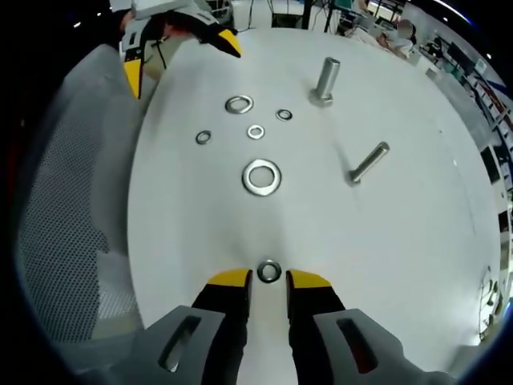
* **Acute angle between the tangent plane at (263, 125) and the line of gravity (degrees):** 90 degrees
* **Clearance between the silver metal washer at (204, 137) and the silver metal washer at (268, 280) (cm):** 12.7 cm
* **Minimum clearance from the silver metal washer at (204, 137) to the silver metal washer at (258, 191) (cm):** 5.3 cm
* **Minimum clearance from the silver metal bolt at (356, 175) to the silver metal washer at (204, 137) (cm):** 14.5 cm
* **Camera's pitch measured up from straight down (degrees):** 21 degrees
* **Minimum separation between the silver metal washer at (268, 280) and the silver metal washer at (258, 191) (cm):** 5.3 cm
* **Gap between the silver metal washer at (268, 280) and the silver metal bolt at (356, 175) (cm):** 10.1 cm
